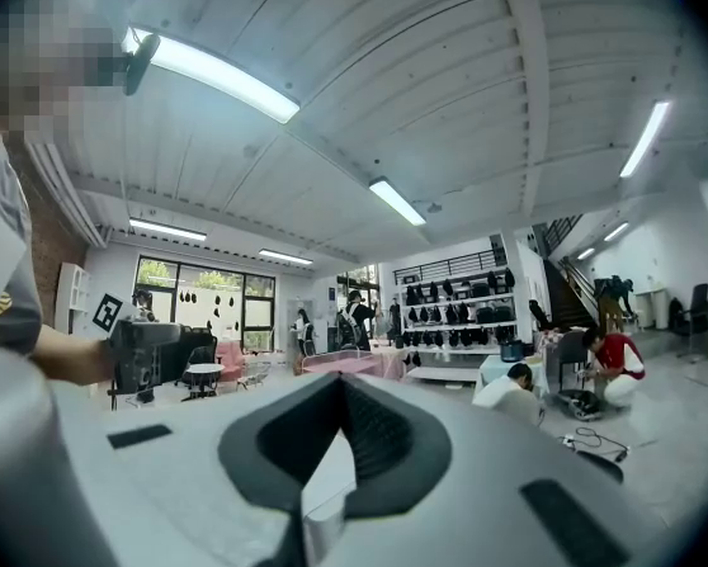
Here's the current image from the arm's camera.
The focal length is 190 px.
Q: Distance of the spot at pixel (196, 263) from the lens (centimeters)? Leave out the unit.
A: 374.8
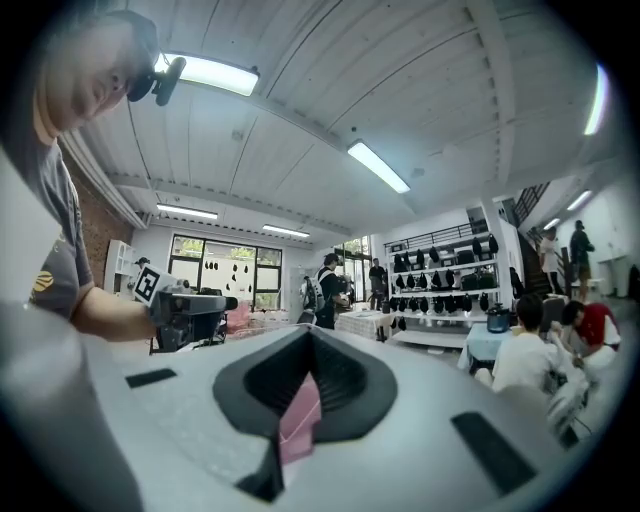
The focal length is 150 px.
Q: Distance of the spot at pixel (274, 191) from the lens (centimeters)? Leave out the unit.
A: 257.6
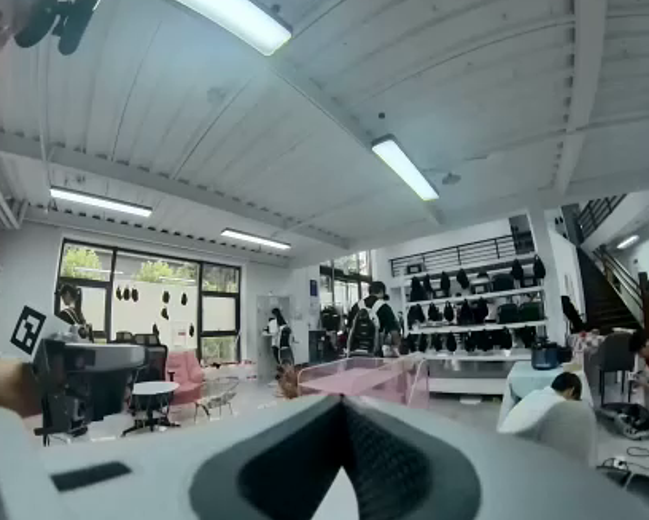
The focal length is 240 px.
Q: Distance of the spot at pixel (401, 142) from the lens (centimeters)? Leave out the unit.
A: 218.4
